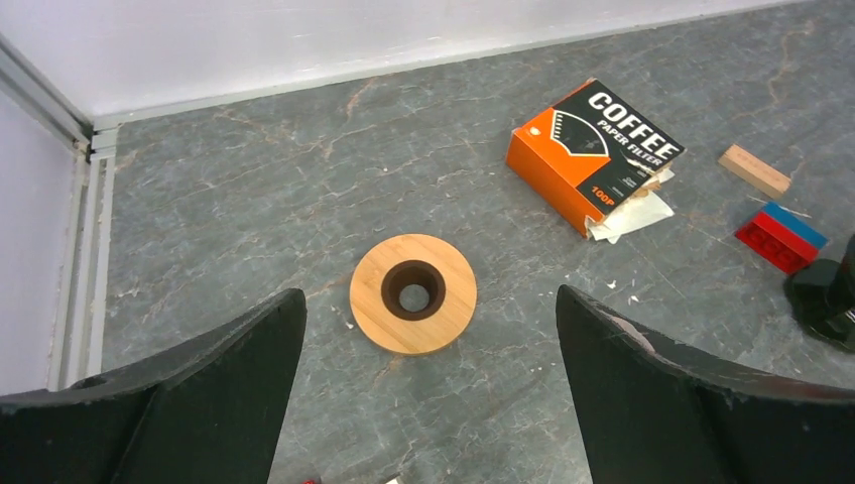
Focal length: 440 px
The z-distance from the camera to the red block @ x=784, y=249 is 44 centimeters.
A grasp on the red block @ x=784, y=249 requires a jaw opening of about 4 centimeters.
